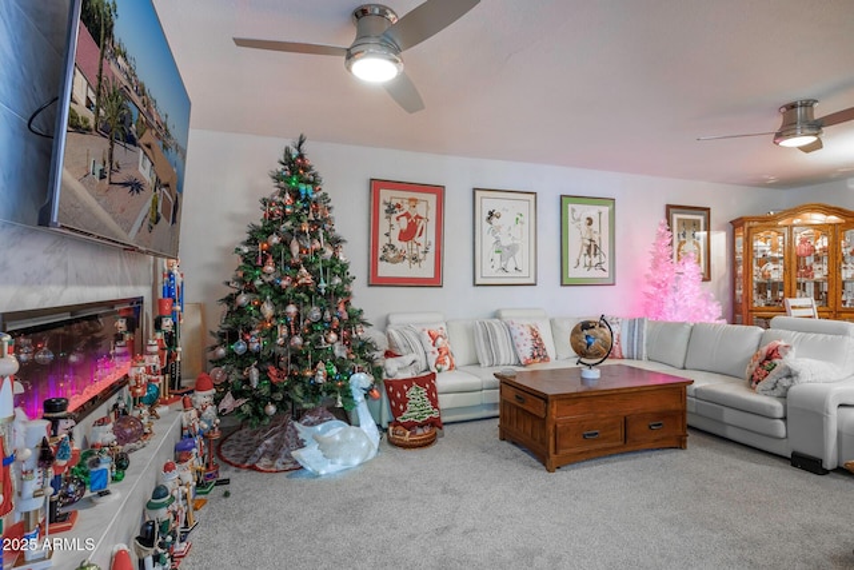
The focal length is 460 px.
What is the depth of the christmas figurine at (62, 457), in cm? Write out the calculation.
Endpoints: (61, 397), (68, 529)
Actual size: about 36.7 cm
Size in pixels = sqrt((68 - 61)^2 + (529 - 397)^2) = 132 px
Depth = focal length * actual size / size in pixels = 460 * 36.7 / 132 = 127.9 cm
